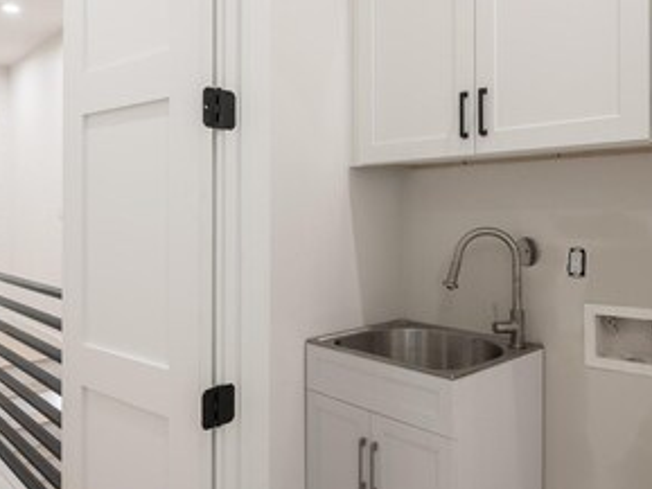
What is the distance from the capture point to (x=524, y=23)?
1722 millimetres

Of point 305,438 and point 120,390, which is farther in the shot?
point 305,438

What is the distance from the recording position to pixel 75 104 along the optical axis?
151cm

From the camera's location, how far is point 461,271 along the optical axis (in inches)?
88.2

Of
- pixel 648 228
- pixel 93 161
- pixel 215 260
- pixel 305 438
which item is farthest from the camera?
pixel 305 438

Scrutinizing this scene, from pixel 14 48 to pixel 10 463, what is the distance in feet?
14.6

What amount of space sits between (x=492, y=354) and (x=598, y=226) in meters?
0.55

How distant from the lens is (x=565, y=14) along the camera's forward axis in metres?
1.64

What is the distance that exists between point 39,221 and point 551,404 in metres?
5.08

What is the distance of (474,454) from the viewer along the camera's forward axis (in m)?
1.75

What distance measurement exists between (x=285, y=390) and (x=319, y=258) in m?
0.47

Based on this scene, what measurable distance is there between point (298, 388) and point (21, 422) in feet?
3.79

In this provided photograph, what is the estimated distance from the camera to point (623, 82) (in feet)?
5.04

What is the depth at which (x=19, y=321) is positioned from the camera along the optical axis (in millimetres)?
5866

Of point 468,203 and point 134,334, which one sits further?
point 468,203

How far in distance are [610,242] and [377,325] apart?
2.89 ft

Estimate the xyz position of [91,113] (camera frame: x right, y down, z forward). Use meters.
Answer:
(-0.58, -0.33, 1.46)

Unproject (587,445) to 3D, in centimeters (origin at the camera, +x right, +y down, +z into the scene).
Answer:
(81, 62, 193)

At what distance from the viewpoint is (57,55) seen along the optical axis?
528 cm

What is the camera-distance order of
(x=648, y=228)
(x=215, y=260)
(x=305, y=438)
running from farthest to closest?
1. (x=305, y=438)
2. (x=648, y=228)
3. (x=215, y=260)

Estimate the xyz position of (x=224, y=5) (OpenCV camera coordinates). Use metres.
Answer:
(-0.21, -0.50, 1.22)

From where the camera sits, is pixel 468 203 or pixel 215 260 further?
pixel 468 203

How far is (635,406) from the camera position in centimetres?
182
